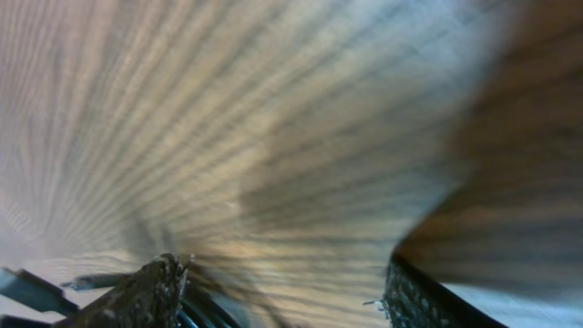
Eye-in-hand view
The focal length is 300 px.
Which is more close to camera, pixel <247, 295> or pixel <146, 305>? Pixel <146, 305>
Check whether pixel <86, 144> lies at a greater depth than pixel <199, 43>. (Y/N) Y
What's the camera depth reading for pixel <383, 139>? ~77 mm
Depth to pixel <327, 260>, please. ~111 mm
From this vantage point, how far off is pixel <94, 191>? ~207 mm
